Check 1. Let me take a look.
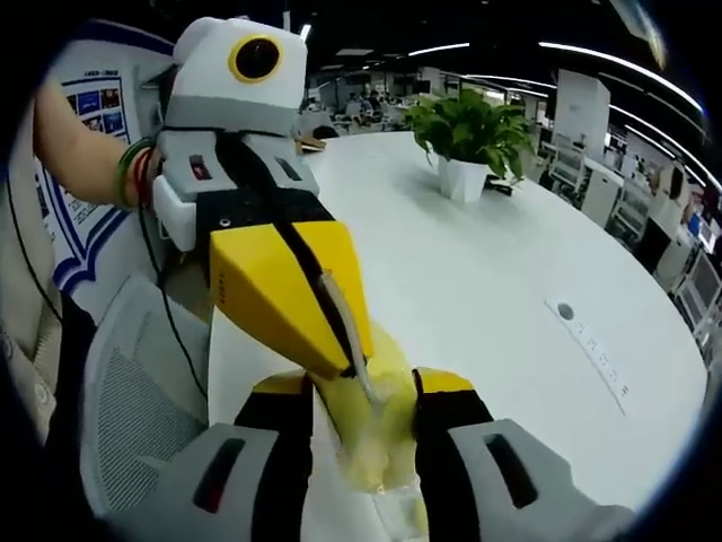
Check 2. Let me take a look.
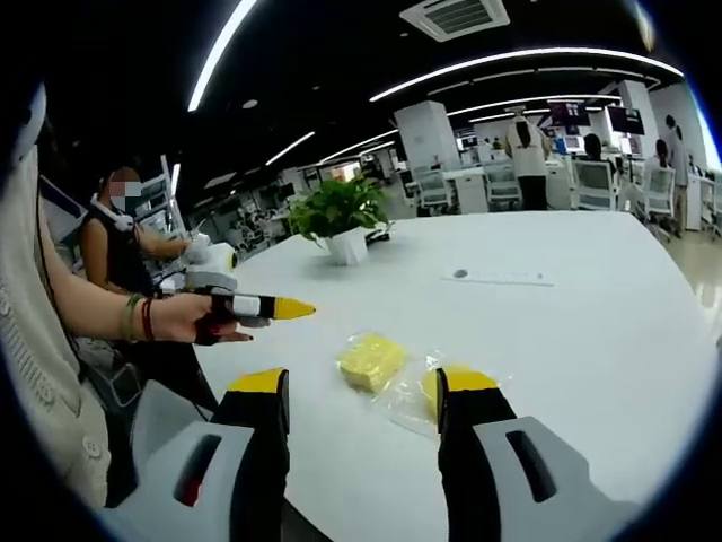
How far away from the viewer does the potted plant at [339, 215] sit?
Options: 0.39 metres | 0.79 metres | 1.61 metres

0.79 metres

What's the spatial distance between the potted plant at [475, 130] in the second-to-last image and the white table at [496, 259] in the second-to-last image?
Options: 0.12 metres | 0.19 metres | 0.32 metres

0.32 metres

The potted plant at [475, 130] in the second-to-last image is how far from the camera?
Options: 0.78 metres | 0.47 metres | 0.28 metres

0.47 metres

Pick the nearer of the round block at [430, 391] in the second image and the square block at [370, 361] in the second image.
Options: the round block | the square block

the round block

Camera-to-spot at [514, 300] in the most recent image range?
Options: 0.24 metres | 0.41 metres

0.41 metres

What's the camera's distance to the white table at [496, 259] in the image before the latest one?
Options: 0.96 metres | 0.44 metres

0.44 metres

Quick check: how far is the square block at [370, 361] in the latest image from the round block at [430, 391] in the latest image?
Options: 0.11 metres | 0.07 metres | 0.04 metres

0.11 metres

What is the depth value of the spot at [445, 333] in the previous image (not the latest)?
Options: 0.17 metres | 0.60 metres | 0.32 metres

0.32 metres

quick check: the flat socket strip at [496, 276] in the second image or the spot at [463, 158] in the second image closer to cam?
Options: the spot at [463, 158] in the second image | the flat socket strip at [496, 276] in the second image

the flat socket strip at [496, 276] in the second image

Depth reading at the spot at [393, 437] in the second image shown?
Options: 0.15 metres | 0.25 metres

0.25 metres

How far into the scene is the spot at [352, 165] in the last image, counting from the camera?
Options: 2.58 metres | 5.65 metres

5.65 metres

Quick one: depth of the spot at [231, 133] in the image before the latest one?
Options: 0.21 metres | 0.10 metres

0.10 metres

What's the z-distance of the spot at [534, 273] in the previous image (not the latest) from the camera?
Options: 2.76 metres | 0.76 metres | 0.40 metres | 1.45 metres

0.40 metres

